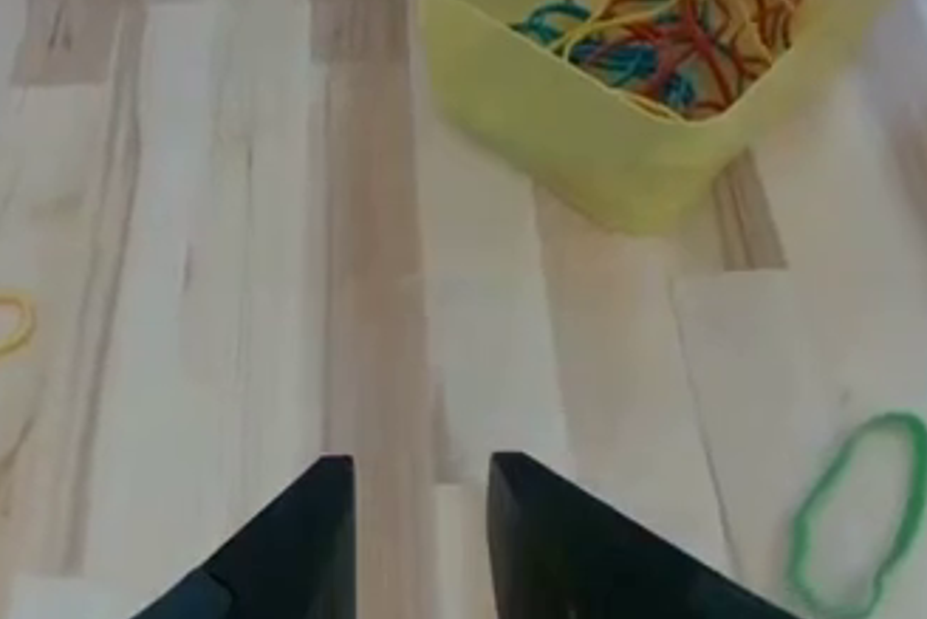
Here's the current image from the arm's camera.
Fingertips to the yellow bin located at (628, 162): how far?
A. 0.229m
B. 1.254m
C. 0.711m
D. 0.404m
A.
